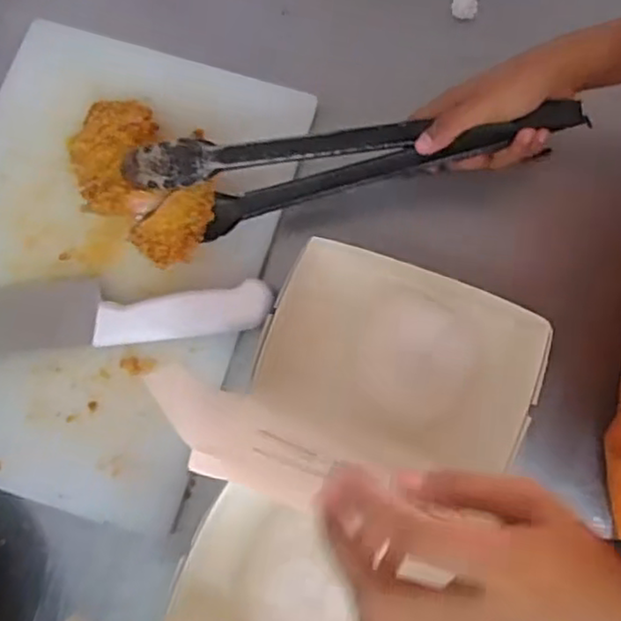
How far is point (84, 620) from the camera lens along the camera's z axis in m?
0.538

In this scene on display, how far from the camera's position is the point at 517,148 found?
429 millimetres

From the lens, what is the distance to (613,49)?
386mm

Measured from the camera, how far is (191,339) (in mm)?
502

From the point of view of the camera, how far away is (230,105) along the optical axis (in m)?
0.525

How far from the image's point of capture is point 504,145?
1.408ft

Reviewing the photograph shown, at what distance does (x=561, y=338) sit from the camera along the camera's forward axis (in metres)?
0.621

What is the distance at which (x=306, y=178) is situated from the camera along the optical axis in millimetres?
462

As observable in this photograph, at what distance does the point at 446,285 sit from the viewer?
18.06 inches

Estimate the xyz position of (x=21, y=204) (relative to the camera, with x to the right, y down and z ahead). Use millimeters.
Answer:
(-223, -89, 539)
